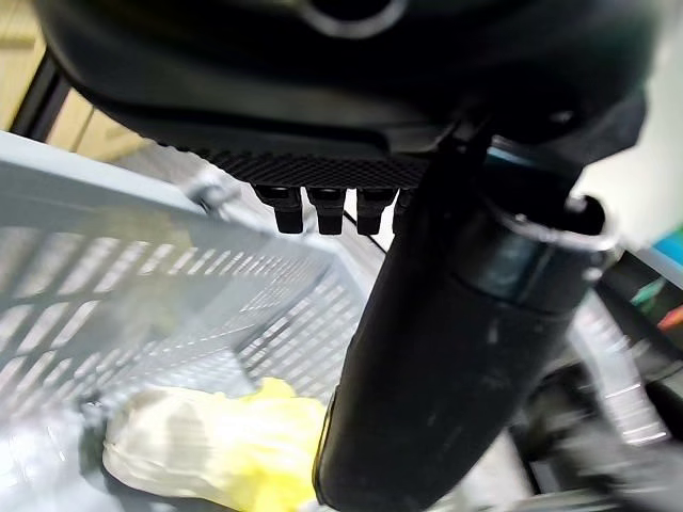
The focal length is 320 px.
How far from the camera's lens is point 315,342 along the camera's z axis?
0.386 metres

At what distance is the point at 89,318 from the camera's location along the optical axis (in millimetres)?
186

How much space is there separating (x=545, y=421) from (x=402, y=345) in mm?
202

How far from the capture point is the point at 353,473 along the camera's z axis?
3.72 inches

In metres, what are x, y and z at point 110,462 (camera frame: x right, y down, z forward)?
(-0.178, 0.137, 0.231)

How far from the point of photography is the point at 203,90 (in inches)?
1.83

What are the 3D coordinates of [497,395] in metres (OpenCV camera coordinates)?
(0.027, 0.024, 0.064)

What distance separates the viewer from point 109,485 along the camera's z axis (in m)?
0.240

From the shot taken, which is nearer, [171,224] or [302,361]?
[171,224]

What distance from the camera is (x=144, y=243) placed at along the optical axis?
0.168 m

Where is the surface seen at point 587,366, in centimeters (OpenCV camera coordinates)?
(13.5, 5.6, 19.1)

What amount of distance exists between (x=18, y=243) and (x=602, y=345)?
11.36 inches

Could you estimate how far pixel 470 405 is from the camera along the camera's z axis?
0.067 metres

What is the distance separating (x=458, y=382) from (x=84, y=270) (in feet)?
0.607

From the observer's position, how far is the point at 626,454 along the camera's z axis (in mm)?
188

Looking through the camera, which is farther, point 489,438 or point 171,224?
point 171,224

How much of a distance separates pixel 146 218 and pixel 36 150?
0.154ft

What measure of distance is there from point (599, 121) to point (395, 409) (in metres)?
0.067

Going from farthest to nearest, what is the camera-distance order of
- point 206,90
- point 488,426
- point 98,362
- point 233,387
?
1. point 233,387
2. point 98,362
3. point 488,426
4. point 206,90

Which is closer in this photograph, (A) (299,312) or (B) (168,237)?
(B) (168,237)

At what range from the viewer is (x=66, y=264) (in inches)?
6.00

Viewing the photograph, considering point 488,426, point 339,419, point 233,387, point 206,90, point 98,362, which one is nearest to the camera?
point 206,90

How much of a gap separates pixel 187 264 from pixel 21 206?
3.38 inches
